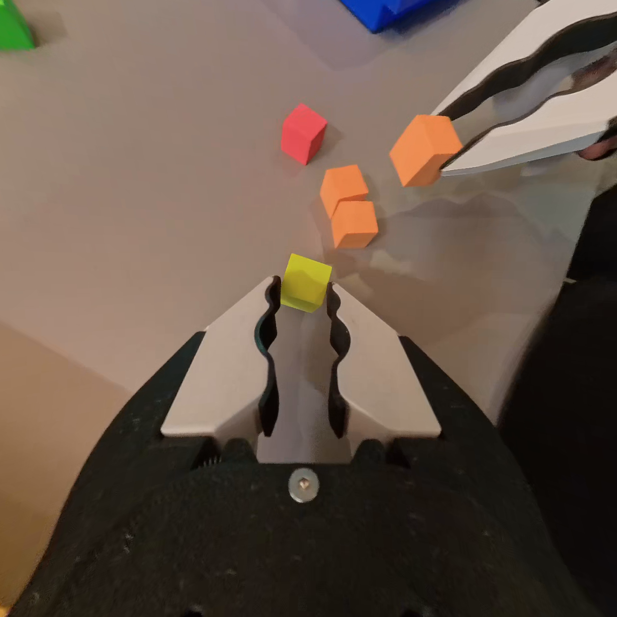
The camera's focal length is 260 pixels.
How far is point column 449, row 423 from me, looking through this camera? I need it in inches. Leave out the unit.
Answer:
2.6
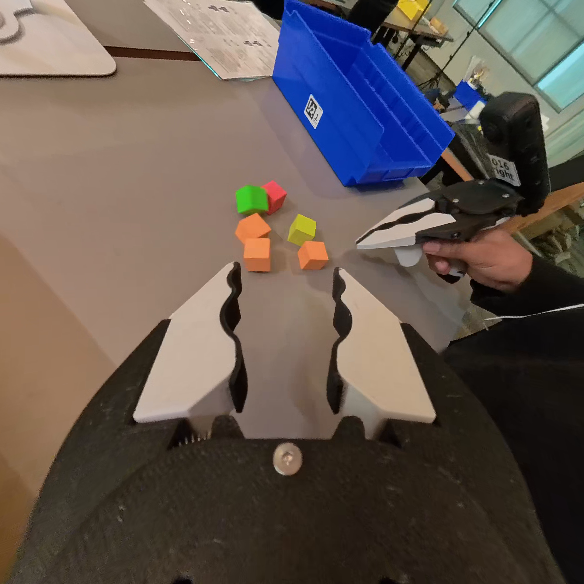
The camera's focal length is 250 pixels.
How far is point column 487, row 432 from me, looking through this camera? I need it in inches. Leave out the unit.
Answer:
2.3
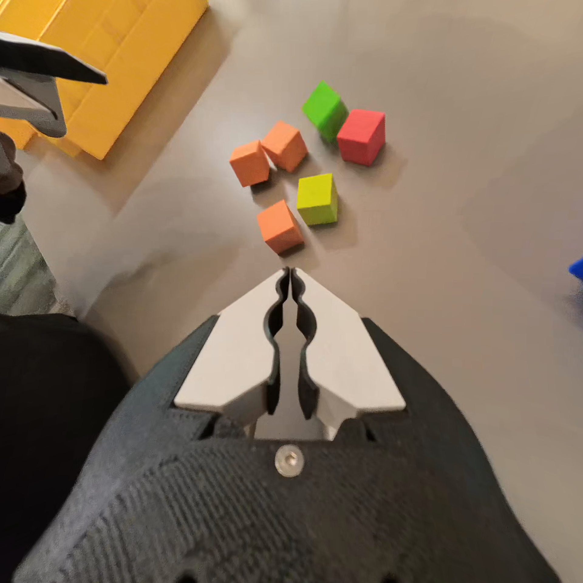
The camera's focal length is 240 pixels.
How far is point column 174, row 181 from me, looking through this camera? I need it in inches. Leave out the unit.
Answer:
11.0
